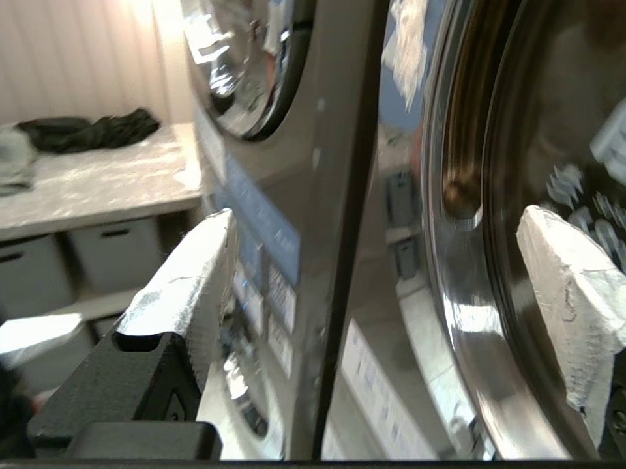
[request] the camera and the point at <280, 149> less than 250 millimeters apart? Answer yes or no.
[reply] No
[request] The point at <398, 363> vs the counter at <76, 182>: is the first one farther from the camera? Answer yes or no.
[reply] No
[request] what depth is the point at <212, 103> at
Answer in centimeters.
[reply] 71.7
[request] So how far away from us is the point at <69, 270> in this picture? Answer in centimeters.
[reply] 128.1
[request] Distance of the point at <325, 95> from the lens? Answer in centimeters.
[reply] 42.3
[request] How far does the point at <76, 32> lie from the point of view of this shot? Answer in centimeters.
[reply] 125.8
